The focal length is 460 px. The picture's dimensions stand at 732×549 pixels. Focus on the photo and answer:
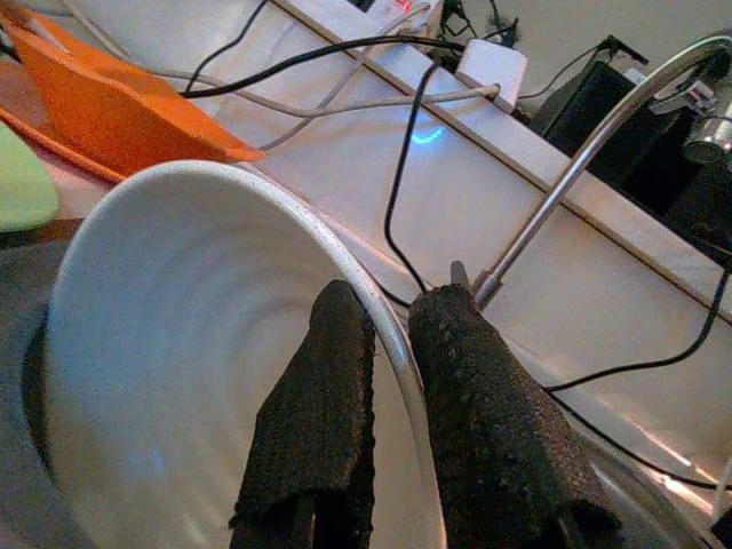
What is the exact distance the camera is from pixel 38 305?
149 mm

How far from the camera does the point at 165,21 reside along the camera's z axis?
495 mm

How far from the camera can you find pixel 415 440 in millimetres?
83

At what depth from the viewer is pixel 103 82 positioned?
10.69 inches

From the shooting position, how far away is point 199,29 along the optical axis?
492 millimetres

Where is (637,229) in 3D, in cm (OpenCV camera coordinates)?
(29.0, -4.3, 48.7)

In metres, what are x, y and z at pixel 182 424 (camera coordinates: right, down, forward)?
(-0.061, 0.052, 0.154)

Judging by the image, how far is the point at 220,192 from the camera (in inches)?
4.67

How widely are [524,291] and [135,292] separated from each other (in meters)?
0.47

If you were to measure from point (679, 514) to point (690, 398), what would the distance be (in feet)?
0.52

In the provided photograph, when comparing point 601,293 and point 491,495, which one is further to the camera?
point 601,293

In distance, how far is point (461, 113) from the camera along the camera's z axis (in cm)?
48.2

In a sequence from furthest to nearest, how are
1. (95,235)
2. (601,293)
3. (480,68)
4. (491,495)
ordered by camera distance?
(601,293) → (480,68) → (95,235) → (491,495)

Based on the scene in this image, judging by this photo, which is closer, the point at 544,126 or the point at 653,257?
the point at 653,257

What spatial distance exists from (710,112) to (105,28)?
568mm

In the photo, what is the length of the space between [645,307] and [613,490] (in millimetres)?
213

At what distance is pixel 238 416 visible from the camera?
0.15 metres

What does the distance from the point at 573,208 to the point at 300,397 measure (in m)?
0.51

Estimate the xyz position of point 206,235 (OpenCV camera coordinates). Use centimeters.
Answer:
(-4.8, -1.0, 14.1)

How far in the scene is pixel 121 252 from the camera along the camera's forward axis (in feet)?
0.47

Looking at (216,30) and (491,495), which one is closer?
(491,495)

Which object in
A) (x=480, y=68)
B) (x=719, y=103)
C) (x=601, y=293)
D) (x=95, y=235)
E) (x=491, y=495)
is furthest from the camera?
(x=601, y=293)
